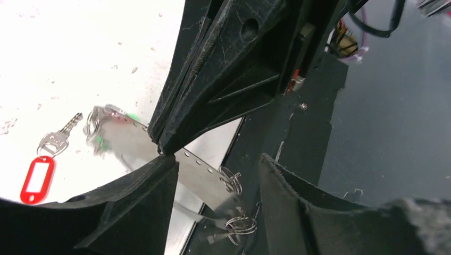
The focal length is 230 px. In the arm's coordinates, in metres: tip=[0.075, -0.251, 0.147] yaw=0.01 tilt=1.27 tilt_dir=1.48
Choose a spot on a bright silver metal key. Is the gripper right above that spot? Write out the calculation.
Bright silver metal key: at (53, 143)
Going straight down, the gripper lands at: (186, 184)
Offset right in the picture ≈ -0.148 m
Offset up in the picture ≈ 0.035 m
Picture right, in the arm's axes = (cos(yaw), sin(yaw)) = (cos(0.01), sin(0.01)) = (1.000, 0.010)
Picture up, in the arm's axes = (-sin(yaw), cos(yaw)) = (-0.010, 1.000)
Move = offset right * picture right + offset up * picture up = -0.148 * (1.000, 0.010) + 0.035 * (-0.010, 1.000) = (-0.148, 0.034) m
Target = tip + move = (0.075, -0.251) + (-0.148, 0.034) = (-0.073, -0.217) m
Distance to move = sqrt((-0.148)^2 + 0.034^2) = 0.152 m
Lined up (within 0.02 m)? 0.152 >= 0.02, so no
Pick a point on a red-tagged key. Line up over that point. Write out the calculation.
Red-tagged key: at (35, 188)
Going straight down, the gripper lands at: (186, 184)
Offset right in the picture ≈ -0.152 m
Offset up in the picture ≈ -0.012 m
Picture right, in the arm's axes = (cos(yaw), sin(yaw)) = (cos(0.01), sin(0.01)) = (1.000, 0.010)
Picture up, in the arm's axes = (-sin(yaw), cos(yaw)) = (-0.010, 1.000)
Move = offset right * picture right + offset up * picture up = -0.152 * (1.000, 0.010) + (-0.012) * (-0.010, 1.000) = (-0.152, -0.014) m
Target = tip + move = (0.075, -0.251) + (-0.152, -0.014) = (-0.077, -0.265) m
Distance to move = sqrt((-0.152)^2 + (-0.014)^2) = 0.153 m
Lined up before moving (within 0.02 m)? 0.153 >= 0.02, so no
